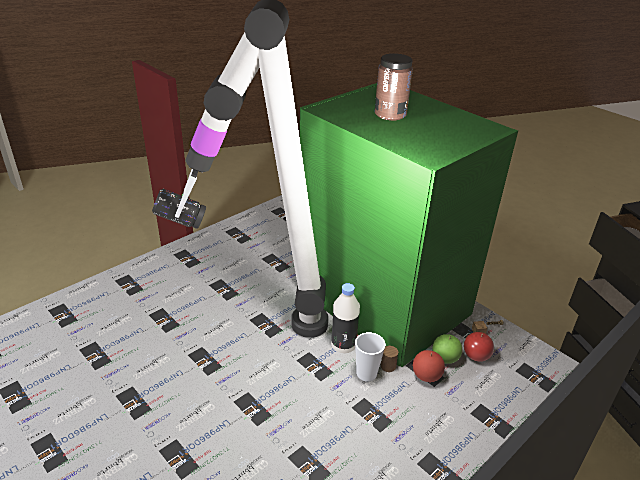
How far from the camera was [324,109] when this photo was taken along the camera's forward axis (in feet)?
4.446

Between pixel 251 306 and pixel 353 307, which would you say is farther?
pixel 251 306

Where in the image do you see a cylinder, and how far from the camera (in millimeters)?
(389, 359), 1405 millimeters

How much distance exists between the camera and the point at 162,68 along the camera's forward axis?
4.014m

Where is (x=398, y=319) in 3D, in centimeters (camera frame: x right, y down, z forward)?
(18.9, 19.1, 137.8)

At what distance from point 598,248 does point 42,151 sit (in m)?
3.626

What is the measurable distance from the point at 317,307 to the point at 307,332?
0.282 feet

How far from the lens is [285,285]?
1.692m

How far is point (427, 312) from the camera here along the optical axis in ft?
4.594

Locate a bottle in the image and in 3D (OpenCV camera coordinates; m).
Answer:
(345,320), at (0.063, 0.199, 1.412)

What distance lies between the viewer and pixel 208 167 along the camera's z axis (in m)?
1.293

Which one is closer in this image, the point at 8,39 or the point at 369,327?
the point at 369,327

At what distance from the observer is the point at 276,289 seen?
1676 millimetres

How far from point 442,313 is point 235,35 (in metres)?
3.187

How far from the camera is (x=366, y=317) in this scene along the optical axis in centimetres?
147.3

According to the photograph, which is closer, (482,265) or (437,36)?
(482,265)

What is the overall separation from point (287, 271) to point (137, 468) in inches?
28.65

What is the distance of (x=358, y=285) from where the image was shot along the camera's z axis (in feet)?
4.746

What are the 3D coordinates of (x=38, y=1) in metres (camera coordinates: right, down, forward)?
(-1.746, -1.479, 3.549)
